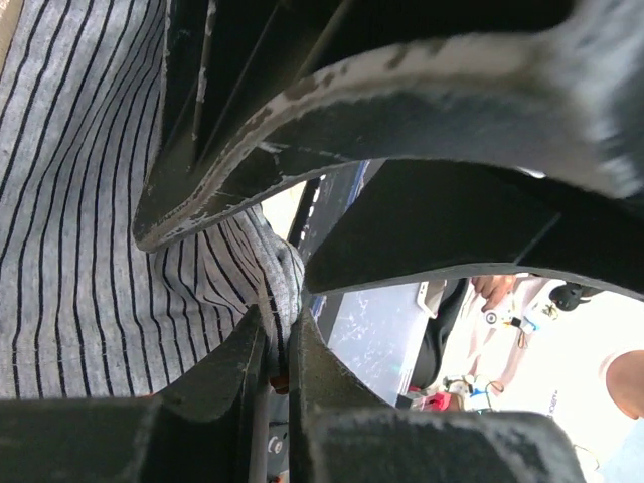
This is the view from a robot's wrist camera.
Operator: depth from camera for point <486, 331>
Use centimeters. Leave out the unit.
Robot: 106.6
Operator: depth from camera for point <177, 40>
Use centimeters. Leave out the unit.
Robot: 10.3
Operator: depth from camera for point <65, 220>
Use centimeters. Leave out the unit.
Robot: 15.4
